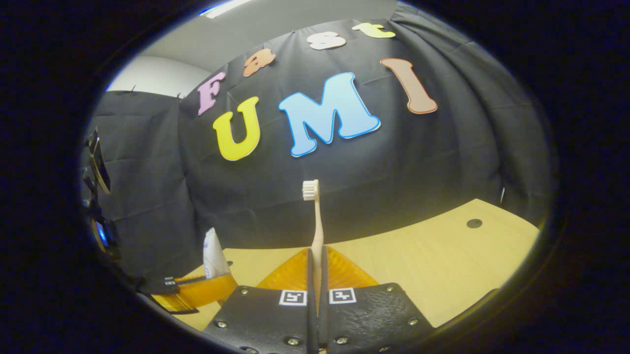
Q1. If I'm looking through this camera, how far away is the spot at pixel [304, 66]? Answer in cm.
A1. 50.4 cm

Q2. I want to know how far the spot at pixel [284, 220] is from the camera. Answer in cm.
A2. 64.4 cm

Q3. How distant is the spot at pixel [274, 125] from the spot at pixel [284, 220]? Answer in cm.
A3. 44.6 cm

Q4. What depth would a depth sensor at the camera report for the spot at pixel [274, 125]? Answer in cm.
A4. 58.6 cm

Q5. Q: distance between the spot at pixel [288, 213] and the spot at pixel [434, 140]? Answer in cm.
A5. 64.2 cm

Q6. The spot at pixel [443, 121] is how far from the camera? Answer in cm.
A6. 38.2 cm

